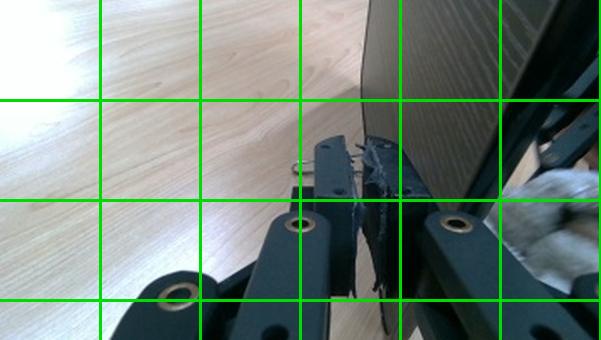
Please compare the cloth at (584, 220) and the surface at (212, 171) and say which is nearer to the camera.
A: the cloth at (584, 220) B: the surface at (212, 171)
A
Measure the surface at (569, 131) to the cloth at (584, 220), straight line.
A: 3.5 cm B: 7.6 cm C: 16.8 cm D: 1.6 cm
B
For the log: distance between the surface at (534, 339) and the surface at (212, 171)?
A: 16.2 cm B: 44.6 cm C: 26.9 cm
C
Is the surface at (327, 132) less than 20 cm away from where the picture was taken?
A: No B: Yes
A
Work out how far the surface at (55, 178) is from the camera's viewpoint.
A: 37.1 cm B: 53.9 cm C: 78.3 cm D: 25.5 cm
D
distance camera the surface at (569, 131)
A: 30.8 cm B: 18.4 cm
B
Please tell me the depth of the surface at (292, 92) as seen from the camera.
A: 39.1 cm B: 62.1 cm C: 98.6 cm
A
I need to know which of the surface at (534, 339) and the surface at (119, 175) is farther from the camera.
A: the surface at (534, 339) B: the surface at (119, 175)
B
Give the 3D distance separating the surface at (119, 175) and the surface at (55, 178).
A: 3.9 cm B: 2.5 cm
A
